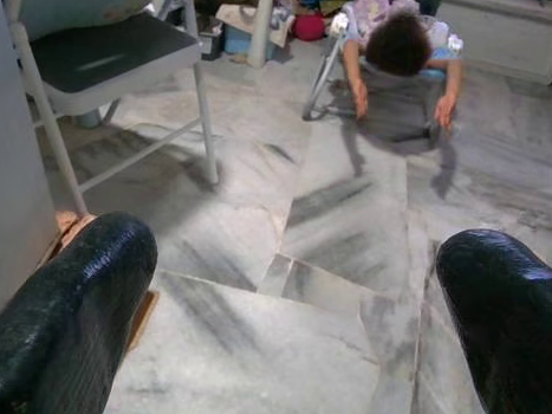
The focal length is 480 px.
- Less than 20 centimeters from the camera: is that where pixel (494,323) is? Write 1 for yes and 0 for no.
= 1
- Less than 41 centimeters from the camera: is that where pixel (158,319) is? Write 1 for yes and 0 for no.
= 0
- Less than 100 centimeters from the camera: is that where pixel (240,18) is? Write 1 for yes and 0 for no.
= 0
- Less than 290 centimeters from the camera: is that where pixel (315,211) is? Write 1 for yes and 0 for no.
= 1
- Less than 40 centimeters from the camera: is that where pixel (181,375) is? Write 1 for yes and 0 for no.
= 0
